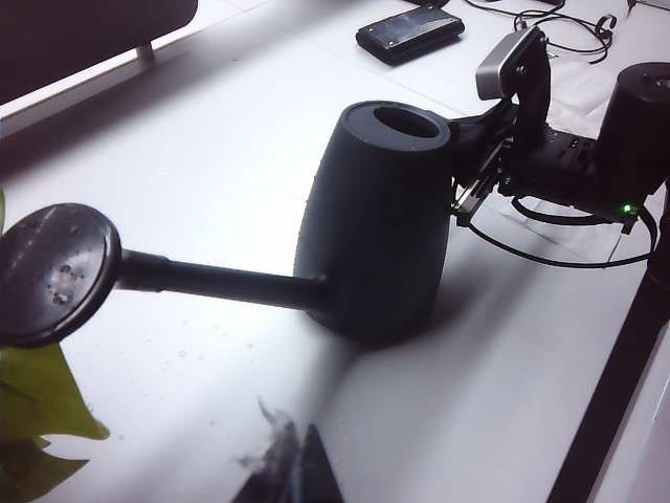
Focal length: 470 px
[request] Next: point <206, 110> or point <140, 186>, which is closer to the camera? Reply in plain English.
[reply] Point <140, 186> is closer to the camera.
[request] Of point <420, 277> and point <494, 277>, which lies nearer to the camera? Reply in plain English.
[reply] It's point <420, 277>.
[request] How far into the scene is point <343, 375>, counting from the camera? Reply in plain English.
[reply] Point <343, 375> sits about 40.6 centimeters away.
